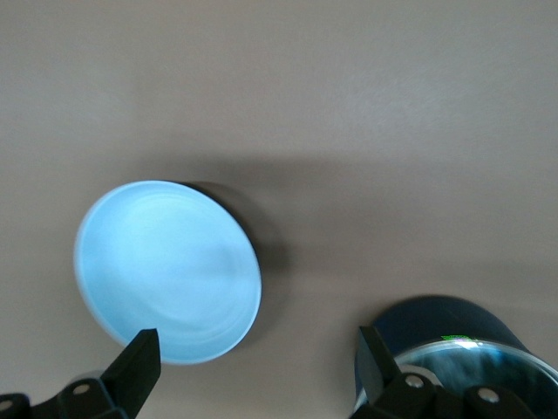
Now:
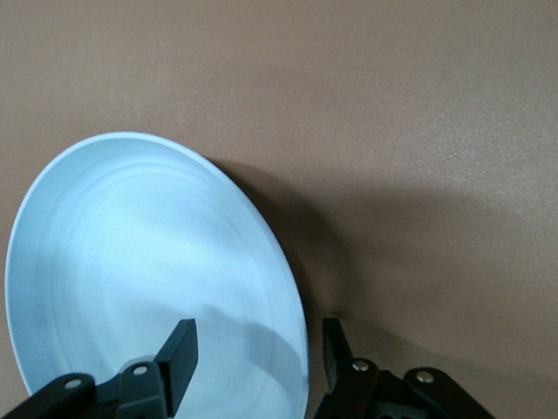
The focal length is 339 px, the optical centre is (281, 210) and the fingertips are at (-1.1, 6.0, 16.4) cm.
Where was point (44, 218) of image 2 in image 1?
[93, 247]
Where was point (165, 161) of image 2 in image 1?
[167, 190]
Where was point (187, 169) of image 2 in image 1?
[183, 193]
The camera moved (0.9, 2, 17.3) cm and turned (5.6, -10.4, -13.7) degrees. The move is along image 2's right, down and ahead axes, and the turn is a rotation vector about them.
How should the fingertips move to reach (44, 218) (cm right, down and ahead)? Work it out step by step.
In image 1: (93, 247)
Lens distortion: small
With the camera's turn undone = (93, 247) rotated by (-5.6, 10.4, 13.7) degrees = (158, 241)
Parallax in x = 158 − 44 = 114 px
Pixels from centre = 158 − 281 = -123 px
Depth = (focal length × move right − pixels from centre × move ahead) / parallax = (339 × 0.9 − (-123) × 17.3) / 114 = (305.1 − (-2127.9)) / 114 = 2433 / 114 = 21.3 cm
Right of the camera ≈ -15.1 cm
Down from the camera ≈ 0.5 cm
Offset = (right, down, depth) − fingertips = (-15.1, 0.5, 21.3) − (-1.1, 6.0, 16.4) = (-14.0, -5.5, 4.9) cm
Would the fingertips close on that exact spot? no
